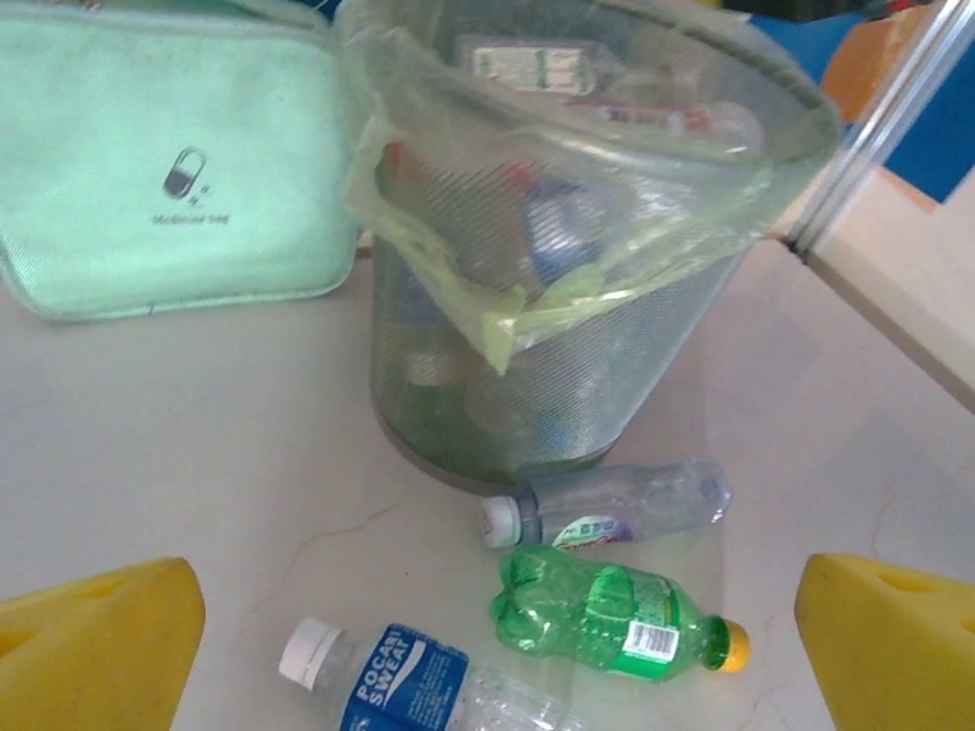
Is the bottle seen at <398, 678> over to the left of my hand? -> Yes
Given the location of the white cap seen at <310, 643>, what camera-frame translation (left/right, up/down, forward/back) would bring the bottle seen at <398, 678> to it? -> 4.8 centimetres left, 0.7 centimetres up and 2.0 centimetres forward
